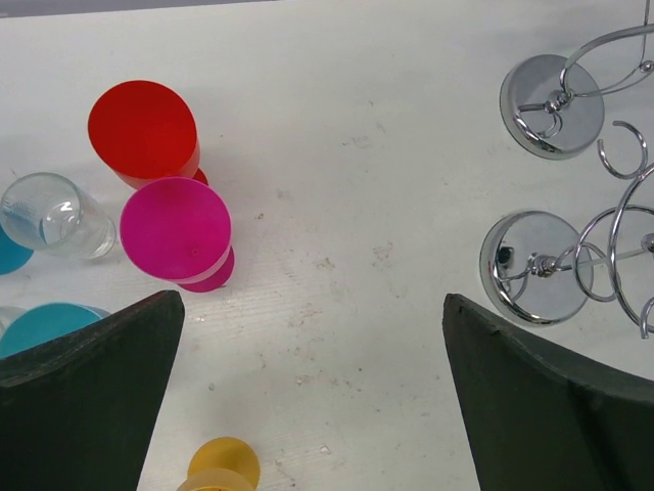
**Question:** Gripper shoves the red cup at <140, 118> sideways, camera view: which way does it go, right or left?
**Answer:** Left

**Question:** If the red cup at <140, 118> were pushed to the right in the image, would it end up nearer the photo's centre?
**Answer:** Yes

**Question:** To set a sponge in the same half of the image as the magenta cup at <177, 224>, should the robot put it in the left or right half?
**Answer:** Left

